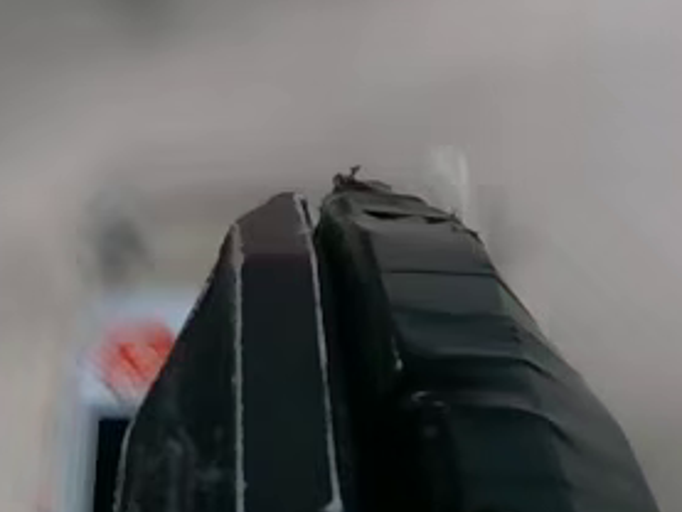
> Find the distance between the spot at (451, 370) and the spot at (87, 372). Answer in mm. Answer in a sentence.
In the real scene, the spot at (451, 370) and the spot at (87, 372) are separated by 95 mm, point to point.
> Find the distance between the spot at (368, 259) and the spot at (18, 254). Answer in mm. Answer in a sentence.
In the real scene, the spot at (368, 259) and the spot at (18, 254) are separated by 96 mm, point to point.
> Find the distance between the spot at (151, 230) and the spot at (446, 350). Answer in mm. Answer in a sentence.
In the real scene, the spot at (151, 230) and the spot at (446, 350) are separated by 101 mm, point to point.
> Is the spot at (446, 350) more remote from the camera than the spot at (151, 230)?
no
